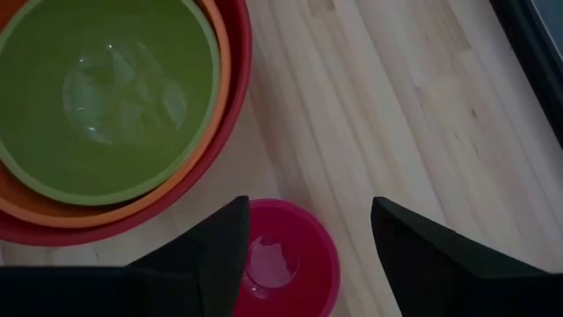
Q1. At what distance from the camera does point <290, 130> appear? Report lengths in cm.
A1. 29.4 centimetres

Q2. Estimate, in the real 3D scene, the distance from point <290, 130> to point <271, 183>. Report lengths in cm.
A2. 5.8 centimetres

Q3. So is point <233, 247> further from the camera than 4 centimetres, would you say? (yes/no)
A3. yes

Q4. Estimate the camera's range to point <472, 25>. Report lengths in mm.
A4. 295 millimetres

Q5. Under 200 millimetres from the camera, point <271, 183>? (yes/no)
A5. no

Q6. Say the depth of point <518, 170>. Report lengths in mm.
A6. 270 millimetres

